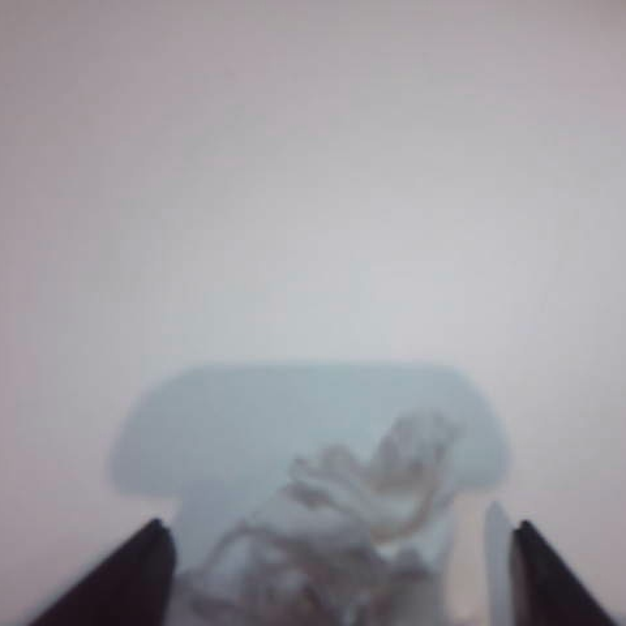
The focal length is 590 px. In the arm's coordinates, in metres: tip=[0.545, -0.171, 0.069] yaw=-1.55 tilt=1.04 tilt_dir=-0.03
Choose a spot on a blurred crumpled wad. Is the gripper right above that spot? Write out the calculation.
Blurred crumpled wad: at (367, 491)
Where the gripper would land: (343, 555)
Gap right in the image ≈ 0.004 m
Gap up in the image ≈ 0.012 m
Image right, in the arm's axes = (cos(yaw), sin(yaw)) = (cos(-1.55), sin(-1.55)) = (0.021, -1.000)
Image up, in the arm's axes = (-sin(yaw), cos(yaw)) = (1.000, 0.021)
Move = gap right × image right + gap up × image up = 0.004 × (0.021, -1.000) + 0.012 × (1.000, 0.021) = (0.012, -0.004) m
Target = tip + move = (0.545, -0.171) + (0.012, -0.004) = (0.557, -0.175) m
Distance to move = √(0.012² + (-0.004)²) = 0.013 m
Lined up (within 0.02 m)? 0.013 < 0.02, so yes
